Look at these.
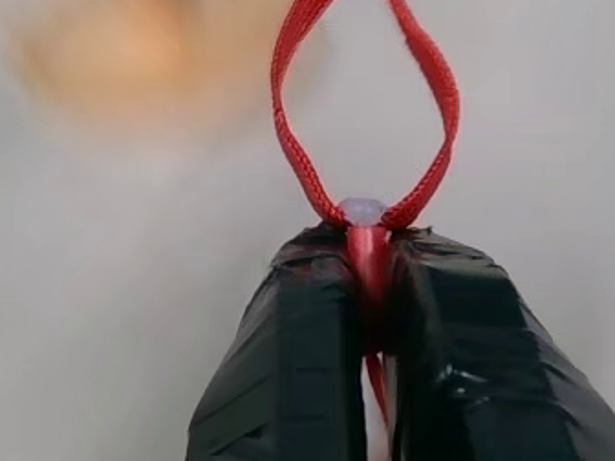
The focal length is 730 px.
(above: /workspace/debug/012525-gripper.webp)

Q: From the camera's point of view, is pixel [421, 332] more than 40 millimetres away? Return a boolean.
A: true
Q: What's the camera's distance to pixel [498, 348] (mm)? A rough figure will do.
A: 68 millimetres or so.
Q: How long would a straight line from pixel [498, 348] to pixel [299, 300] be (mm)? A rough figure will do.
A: ~21 millimetres
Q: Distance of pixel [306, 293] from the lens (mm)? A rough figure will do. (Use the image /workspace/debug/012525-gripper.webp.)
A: Looks like 77 millimetres.
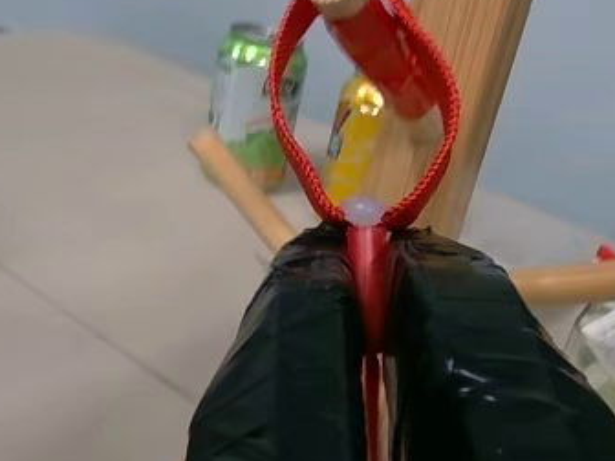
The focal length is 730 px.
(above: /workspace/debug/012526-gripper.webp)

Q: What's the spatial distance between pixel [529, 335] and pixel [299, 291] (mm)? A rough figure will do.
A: Around 23 millimetres.
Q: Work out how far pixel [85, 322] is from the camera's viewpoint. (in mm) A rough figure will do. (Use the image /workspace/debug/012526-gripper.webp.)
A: Somewhere near 347 millimetres.
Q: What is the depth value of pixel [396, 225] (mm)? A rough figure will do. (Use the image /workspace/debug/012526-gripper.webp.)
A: It's roughly 98 millimetres from the lens.
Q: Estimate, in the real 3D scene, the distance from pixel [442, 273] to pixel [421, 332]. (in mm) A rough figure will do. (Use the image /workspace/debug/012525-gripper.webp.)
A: Close to 9 millimetres.
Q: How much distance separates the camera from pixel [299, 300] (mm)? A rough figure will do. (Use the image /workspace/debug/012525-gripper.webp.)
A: That's 76 millimetres.
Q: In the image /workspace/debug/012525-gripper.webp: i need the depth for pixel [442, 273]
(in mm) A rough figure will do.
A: About 77 millimetres from the camera.
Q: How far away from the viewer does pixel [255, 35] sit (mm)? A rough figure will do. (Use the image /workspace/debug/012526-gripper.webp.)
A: Maybe 478 millimetres.
